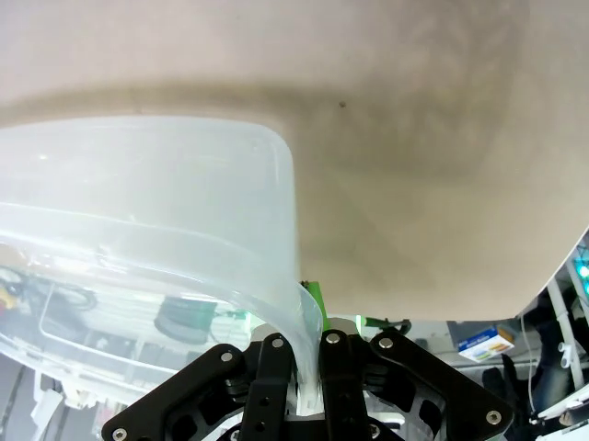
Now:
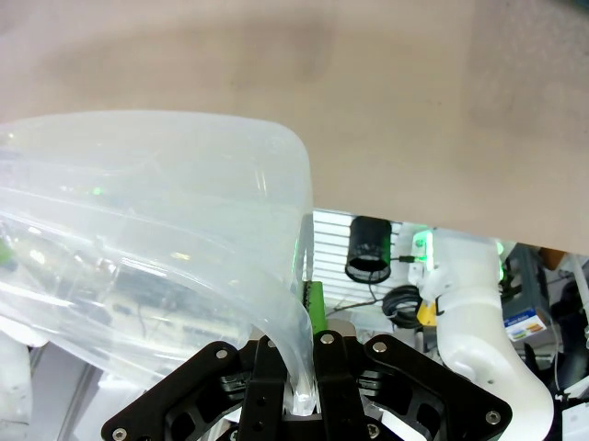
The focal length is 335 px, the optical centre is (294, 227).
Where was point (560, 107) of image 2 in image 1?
[232, 70]
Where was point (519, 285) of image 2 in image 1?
hidden
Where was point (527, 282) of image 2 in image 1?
hidden
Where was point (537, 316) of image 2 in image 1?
[499, 336]
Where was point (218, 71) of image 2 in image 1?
out of view
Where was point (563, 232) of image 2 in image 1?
[400, 299]
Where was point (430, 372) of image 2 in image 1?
on the gripper
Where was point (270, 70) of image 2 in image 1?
out of view
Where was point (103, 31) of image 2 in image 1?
out of view
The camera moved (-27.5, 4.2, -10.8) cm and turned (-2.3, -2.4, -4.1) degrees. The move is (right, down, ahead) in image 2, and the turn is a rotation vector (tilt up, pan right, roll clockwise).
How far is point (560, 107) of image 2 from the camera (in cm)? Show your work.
Same point in image 1: (232, 70)
Lens distortion: too large to triangulate
Estimated depth ≈ 23.7 cm
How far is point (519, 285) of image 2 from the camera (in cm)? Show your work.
Same point in image 1: hidden, so can't triangulate
Estimated depth ≈ 137.8 cm
